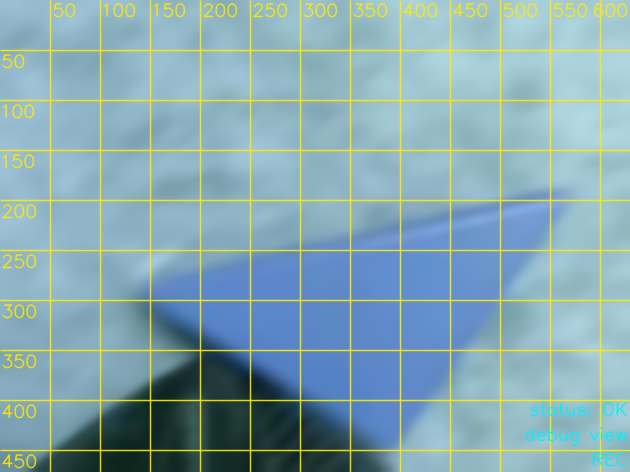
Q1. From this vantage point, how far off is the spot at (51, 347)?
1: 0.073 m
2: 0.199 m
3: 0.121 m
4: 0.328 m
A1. 3

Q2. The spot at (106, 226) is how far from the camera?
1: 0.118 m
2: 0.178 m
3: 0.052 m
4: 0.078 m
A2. 1

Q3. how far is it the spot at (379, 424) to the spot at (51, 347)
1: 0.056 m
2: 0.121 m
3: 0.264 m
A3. 1

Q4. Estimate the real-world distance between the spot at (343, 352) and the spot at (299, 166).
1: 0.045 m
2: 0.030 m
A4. 2

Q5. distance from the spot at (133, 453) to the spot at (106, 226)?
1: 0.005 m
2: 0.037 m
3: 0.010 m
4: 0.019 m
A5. 2

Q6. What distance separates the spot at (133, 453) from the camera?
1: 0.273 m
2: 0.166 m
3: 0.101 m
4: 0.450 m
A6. 3

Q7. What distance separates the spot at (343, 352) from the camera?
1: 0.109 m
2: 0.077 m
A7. 1

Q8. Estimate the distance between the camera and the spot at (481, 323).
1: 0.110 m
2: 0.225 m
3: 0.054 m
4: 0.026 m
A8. 1

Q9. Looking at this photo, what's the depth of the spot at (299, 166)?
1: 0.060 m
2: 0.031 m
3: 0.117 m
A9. 3

